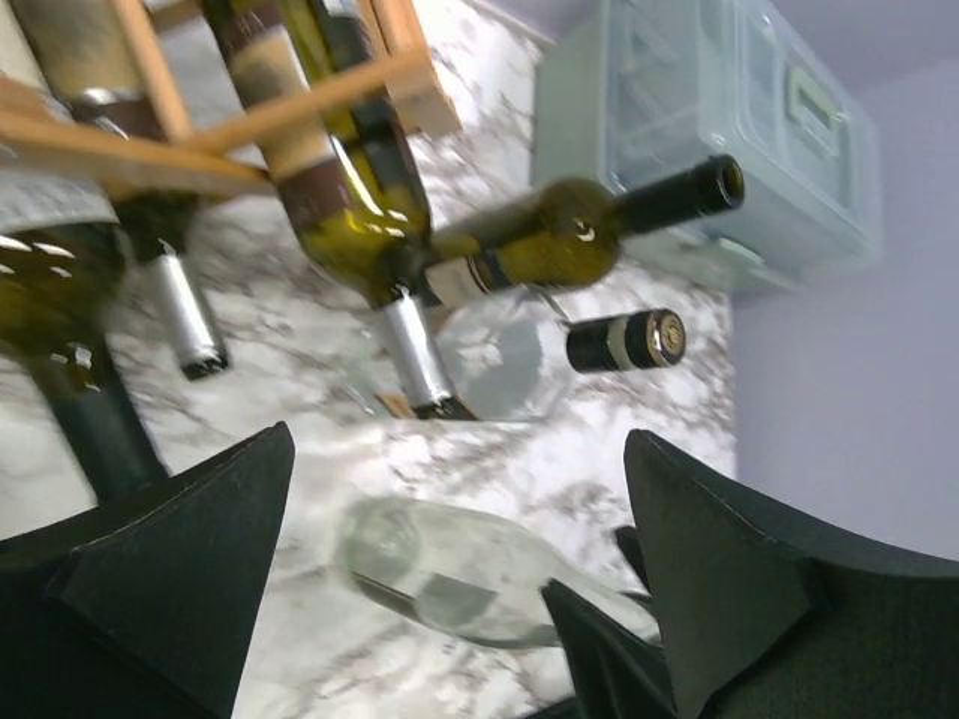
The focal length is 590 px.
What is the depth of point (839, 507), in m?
0.795
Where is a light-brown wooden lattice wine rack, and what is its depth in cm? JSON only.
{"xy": [35, 141], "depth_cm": 16.2}
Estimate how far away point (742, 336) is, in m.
0.911
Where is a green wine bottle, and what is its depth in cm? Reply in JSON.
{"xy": [558, 235], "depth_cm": 35.7}
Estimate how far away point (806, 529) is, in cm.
8.4
